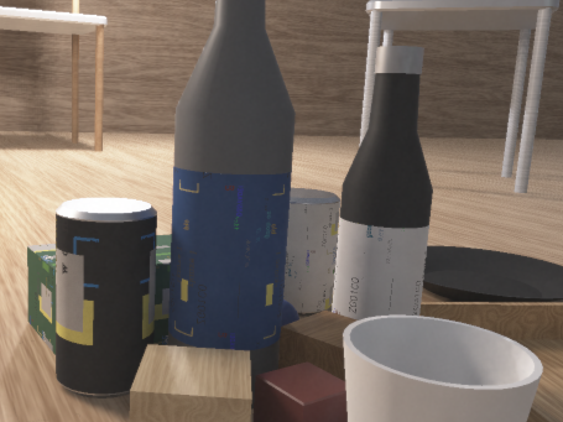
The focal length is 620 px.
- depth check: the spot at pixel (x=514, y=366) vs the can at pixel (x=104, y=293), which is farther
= can at pixel (x=104, y=293)
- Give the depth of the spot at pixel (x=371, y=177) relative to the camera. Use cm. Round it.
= 42
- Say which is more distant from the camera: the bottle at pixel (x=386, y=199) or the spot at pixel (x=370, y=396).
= bottle at pixel (x=386, y=199)
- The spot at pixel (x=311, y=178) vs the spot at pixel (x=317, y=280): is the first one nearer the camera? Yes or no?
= no
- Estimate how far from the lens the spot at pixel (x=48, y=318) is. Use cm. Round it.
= 45
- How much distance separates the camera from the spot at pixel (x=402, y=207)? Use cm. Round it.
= 41
